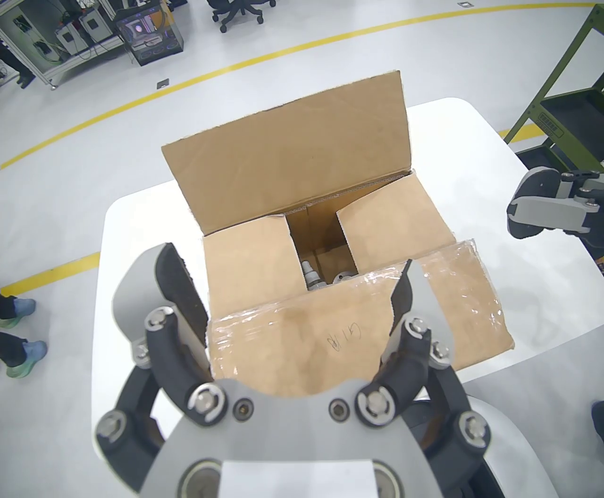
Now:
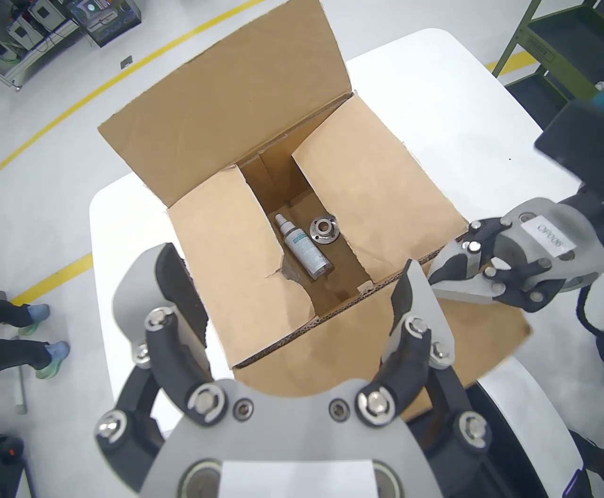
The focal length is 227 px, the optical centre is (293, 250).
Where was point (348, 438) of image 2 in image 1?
on the gripper
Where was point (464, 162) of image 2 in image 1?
[478, 223]
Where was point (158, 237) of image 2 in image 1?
hidden
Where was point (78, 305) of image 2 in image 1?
[65, 306]
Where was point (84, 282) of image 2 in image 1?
[78, 284]
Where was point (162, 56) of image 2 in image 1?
[198, 84]
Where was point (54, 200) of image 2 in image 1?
[66, 197]
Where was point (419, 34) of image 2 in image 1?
[442, 102]
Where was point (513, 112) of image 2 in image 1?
hidden
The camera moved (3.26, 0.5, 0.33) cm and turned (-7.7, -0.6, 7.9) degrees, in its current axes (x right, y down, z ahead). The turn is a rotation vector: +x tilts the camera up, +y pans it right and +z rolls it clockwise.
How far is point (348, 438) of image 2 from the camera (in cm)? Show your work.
In image 1: it moves with the camera, so can't triangulate
Depth by eye ≈ 5.2 cm
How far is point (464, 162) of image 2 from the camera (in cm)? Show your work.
In image 1: (478, 223)
Lens distortion: too large to triangulate
Depth by eye ≈ 40.5 cm
